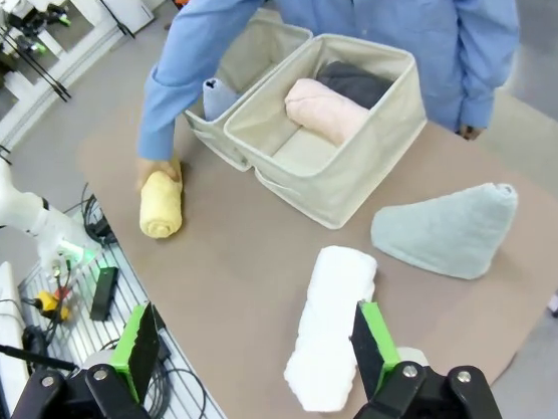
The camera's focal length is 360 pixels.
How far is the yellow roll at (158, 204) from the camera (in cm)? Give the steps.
Actual size ≈ 7.9 cm
Endpoints: (141, 204), (181, 205)
Size in pixels = sqrt((181 - 141)^2 + (205 - 204)^2) = 40 px
Depth = focal length * actual size / size in pixels = 360 * 7.9 / 40 = 71.1 cm
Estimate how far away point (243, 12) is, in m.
0.611
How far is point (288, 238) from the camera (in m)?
0.609
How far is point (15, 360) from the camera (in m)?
0.869
